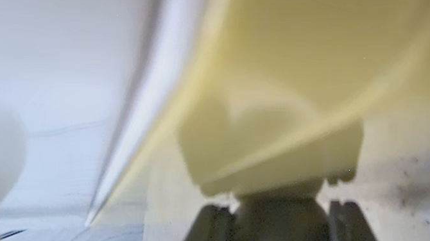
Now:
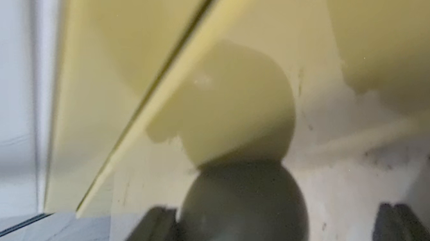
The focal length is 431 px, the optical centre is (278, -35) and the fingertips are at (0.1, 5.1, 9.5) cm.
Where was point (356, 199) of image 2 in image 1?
out of view
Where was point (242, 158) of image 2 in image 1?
[283, 194]
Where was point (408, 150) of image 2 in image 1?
out of view
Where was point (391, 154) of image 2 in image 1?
out of view
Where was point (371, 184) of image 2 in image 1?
[408, 236]
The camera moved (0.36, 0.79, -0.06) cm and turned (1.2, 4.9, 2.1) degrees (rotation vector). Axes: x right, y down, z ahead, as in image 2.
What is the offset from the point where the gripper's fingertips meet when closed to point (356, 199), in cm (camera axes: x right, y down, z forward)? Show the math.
In image 1: out of view, so can't triangulate
Depth by eye: about 11.0 cm
Right of the camera: about 2.0 cm
Down from the camera: about 5.5 cm
From the fingertips = (right, down, depth) - fingertips = (2.0, 5.5, 11.0) - (0.1, 5.1, 9.5) = (1.9, 0.4, 1.5) cm
Between the fingers? maybe
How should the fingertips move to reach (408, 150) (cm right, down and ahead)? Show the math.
In image 1: out of view, so can't triangulate
Depth by eye: about 9.6 cm
Right of the camera: about 2.9 cm
Down from the camera: about 3.8 cm
From the fingertips = (right, down, depth) - fingertips = (2.9, 3.8, 9.6) - (0.1, 5.1, 9.5) = (2.8, -1.3, 0.1) cm
Between the fingers? maybe
